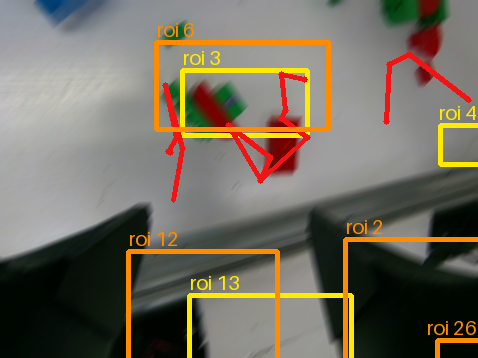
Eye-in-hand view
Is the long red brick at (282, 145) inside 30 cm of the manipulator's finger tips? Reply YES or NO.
YES

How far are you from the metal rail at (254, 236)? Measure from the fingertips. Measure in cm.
Approx. 23.7 cm

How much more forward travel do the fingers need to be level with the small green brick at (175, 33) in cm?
Approx. 20.1 cm

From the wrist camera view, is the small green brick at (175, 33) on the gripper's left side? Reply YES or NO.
YES

